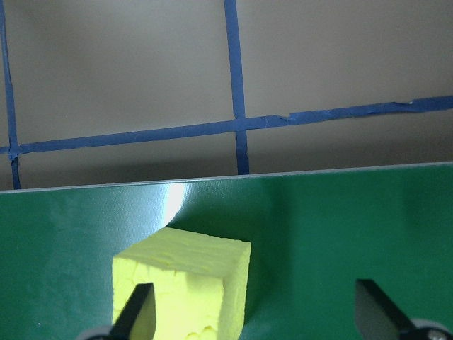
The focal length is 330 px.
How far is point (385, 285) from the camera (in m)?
0.186
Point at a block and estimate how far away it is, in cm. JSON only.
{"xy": [197, 270], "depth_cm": 16.9}
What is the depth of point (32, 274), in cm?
25.5
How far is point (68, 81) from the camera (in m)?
0.324
